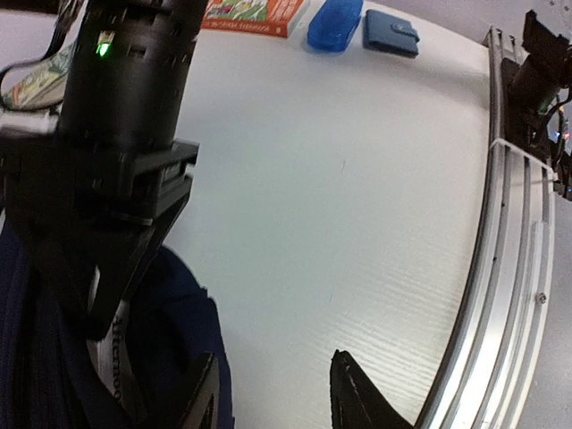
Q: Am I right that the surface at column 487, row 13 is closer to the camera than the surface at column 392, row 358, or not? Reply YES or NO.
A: NO.
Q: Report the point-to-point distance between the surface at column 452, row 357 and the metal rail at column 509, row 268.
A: 4.0 inches.
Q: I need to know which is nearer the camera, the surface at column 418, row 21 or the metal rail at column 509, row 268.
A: The metal rail at column 509, row 268.
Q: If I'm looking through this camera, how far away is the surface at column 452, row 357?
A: 7.8 inches.
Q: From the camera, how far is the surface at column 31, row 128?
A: 4.1 inches.
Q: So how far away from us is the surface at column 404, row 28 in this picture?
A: 14.7 inches.
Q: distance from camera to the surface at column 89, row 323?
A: 5.0 inches.
